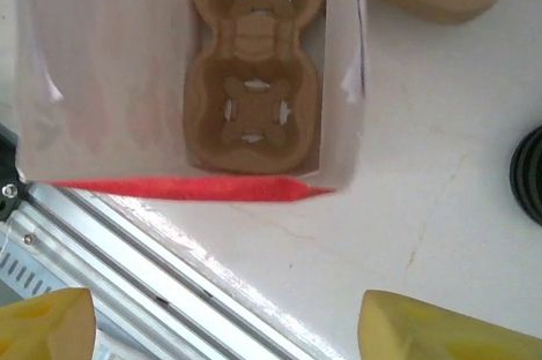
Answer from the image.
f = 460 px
end effector advance needed to reach the open paper bag at column 86, row 24 - 14.2 cm
required lateral move for the open paper bag at column 86, row 24 - left
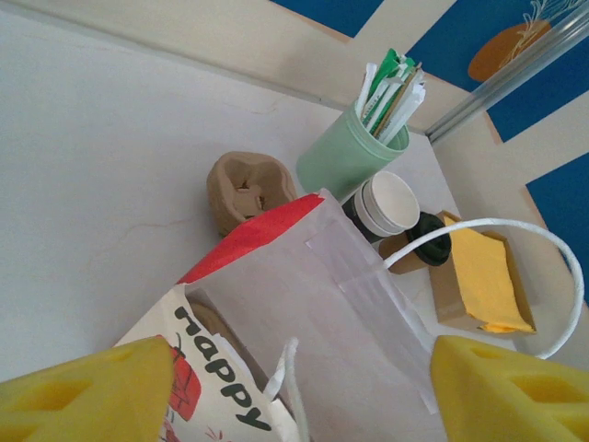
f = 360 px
end effector advance needed to reach the black-sided cup - 38.6 cm
required lateral move for the black-sided cup - right
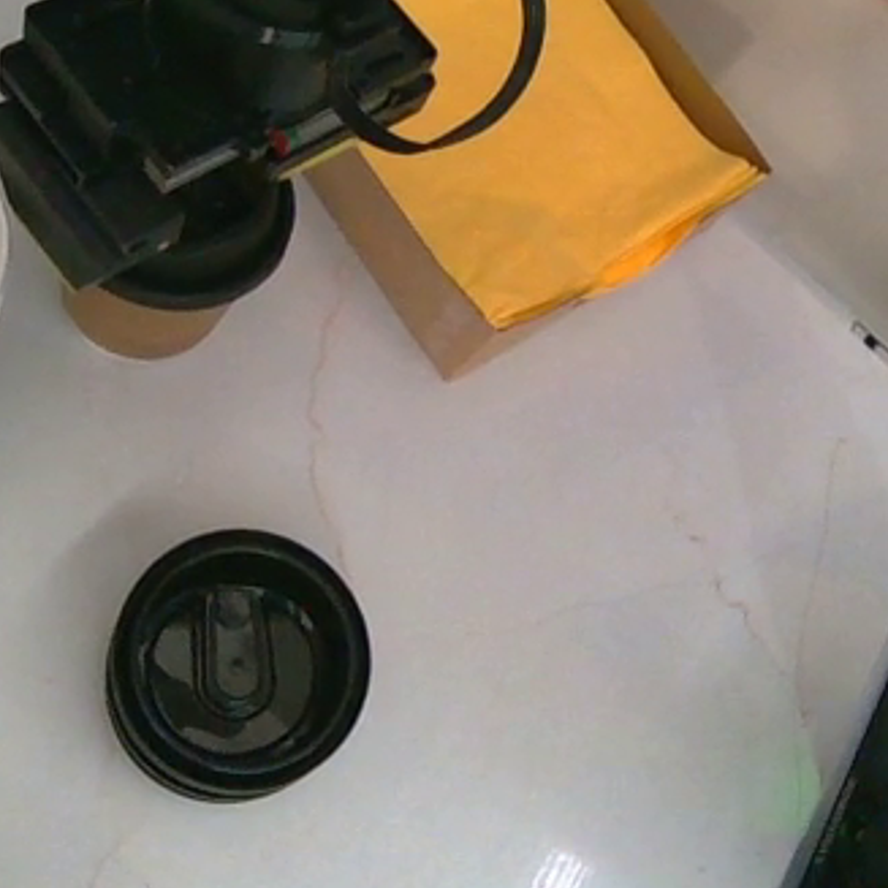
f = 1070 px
end effector advance needed to reach the loose black lid - 22.0 cm
required lateral move for the loose black lid - left
